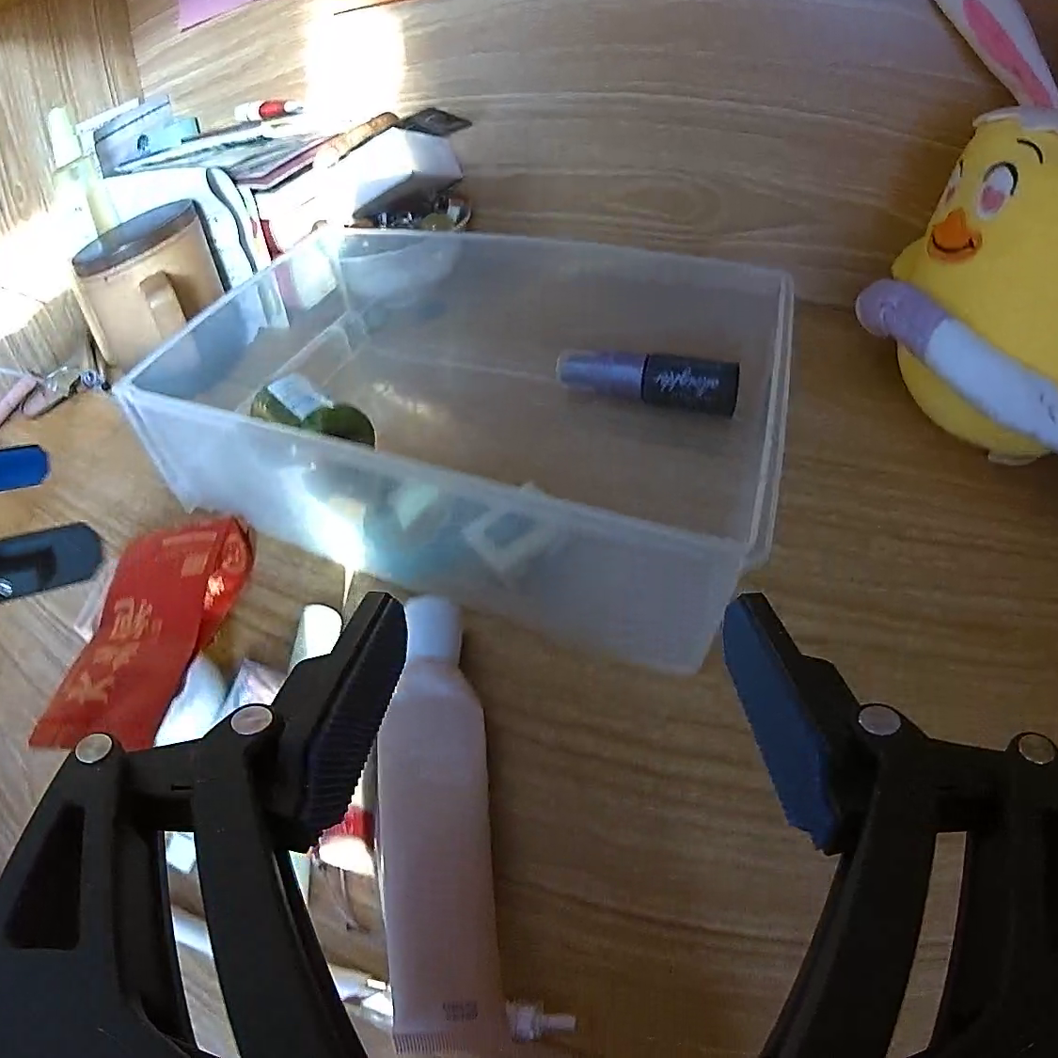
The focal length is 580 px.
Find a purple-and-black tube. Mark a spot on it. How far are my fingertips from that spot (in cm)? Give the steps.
Where the fingertips would meet: pixel (567, 621), depth ≈ 12.9 cm
Purple-and-black tube: pixel (648, 379), depth ≈ 26.5 cm
Forward = object depth - fingertip depth = 26.5 - 12.9 = 13.6 cm
Right of the fingertips ≈ 3.9 cm
Down from the fingertips ≈ -7.4 cm
Distance = √(forward² + right² + down²) = √(13.6² + 3.9² + (-7.4)²) = 16.0 cm
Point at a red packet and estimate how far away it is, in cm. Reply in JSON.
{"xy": [140, 636], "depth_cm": 15.9}
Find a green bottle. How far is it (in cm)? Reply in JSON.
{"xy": [314, 410], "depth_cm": 22.1}
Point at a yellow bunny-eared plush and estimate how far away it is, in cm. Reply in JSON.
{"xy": [1034, 307], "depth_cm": 17.1}
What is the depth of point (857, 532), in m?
0.220
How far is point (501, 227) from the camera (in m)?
0.394
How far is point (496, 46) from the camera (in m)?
0.305
